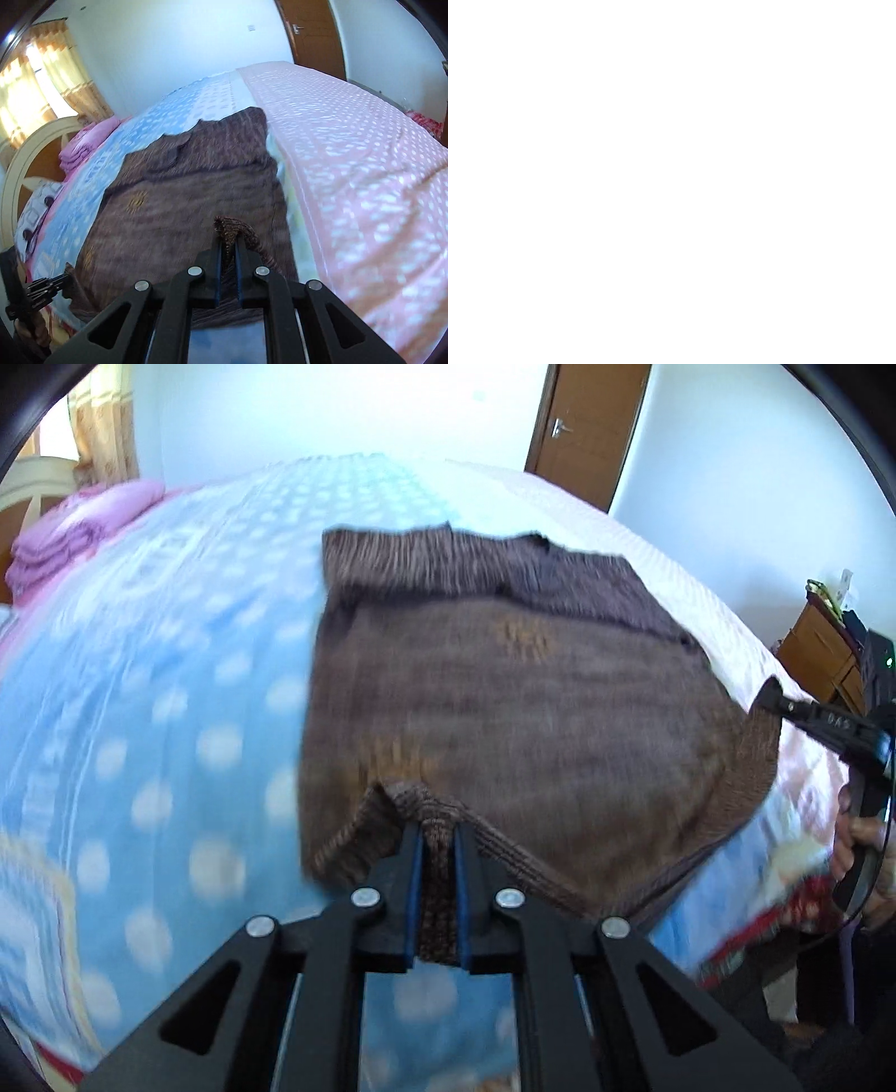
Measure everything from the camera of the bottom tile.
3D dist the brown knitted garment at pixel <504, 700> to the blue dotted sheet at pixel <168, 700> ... 24 cm
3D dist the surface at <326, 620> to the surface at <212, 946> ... 23 cm
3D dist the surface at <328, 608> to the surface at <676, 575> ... 69 cm
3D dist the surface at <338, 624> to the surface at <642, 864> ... 27 cm
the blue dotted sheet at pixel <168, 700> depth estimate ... 18 cm
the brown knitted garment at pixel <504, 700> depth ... 22 cm
